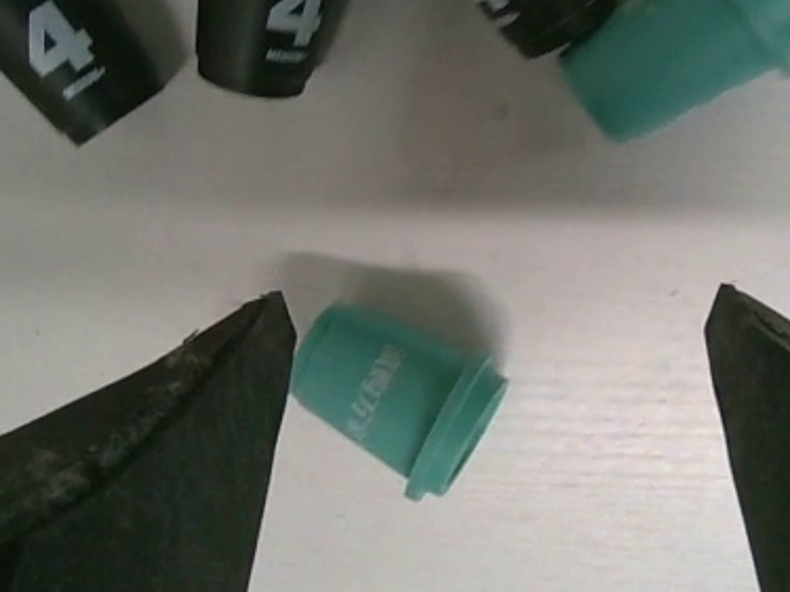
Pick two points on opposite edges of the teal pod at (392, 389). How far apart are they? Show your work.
Actual span ~ 2.8 cm
Edges: (360, 445), (425, 334)
Span in the image = sqrt((425 - 360)**2 + (445 - 334)**2) = 129 px
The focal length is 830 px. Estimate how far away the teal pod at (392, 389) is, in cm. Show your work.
Depth = focal length * actual span / span in the image = 830 * 2.8 / 129 = 18.0 cm
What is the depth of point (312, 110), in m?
0.20
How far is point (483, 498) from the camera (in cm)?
21.0
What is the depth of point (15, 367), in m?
0.22
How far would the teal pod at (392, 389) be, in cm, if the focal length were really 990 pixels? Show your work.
Depth = focal length * actual span / span in the image = 990 * 2.8 / 129 = 21.5 cm
